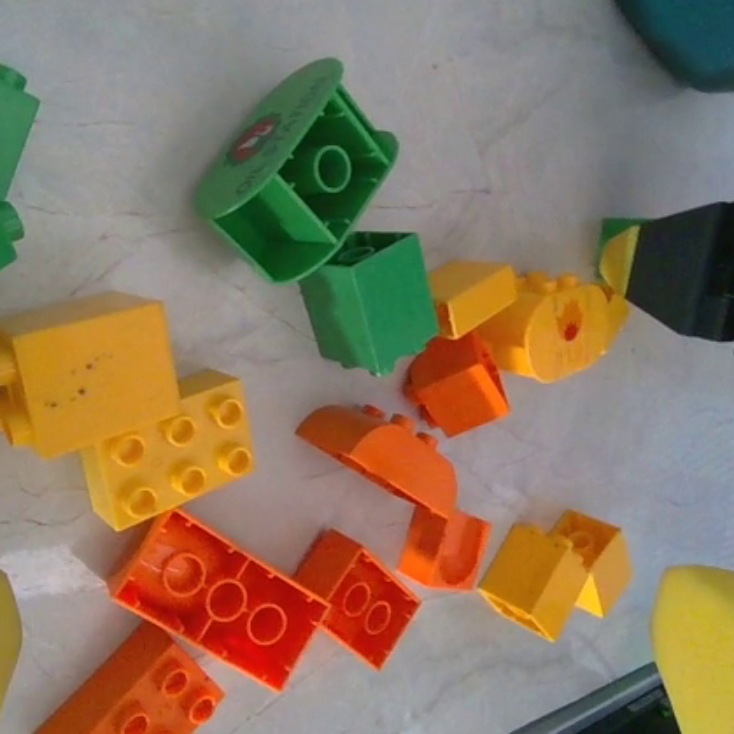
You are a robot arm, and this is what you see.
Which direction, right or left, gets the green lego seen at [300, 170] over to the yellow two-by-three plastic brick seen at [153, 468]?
left
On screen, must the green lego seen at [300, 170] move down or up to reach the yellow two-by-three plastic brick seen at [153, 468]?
down
